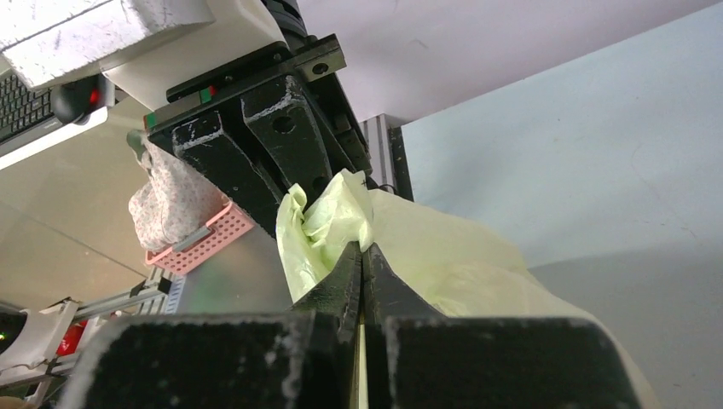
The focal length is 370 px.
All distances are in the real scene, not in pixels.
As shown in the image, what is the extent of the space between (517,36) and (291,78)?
26.63 inches

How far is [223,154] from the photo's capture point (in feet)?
0.435

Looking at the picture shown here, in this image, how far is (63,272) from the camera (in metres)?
1.482

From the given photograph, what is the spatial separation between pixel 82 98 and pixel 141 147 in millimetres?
160

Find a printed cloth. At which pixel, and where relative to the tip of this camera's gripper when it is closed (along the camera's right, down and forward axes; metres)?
(170, 201), offset (-0.350, -0.025, 0.510)

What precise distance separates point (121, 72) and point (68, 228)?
1.531m

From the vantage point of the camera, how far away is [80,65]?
8.3 cm

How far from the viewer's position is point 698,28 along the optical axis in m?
0.573

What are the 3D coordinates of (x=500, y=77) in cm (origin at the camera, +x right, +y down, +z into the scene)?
(27.2, -25.8, 72.9)

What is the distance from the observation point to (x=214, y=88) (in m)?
0.133

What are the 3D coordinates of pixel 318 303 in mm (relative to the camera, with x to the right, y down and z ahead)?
(-10, 22, 83)

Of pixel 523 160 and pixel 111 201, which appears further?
pixel 111 201

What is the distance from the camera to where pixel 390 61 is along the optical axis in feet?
2.292

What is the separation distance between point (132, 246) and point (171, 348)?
1623 mm

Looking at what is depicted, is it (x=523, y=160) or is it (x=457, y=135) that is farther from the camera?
(x=457, y=135)

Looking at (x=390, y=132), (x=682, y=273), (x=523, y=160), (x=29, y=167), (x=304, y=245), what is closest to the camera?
(x=304, y=245)

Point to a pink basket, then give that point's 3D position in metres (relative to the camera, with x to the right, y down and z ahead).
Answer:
(201, 242), at (-0.317, 0.071, 0.710)

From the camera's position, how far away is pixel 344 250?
0.129 metres

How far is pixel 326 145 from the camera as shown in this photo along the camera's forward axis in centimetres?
16.5
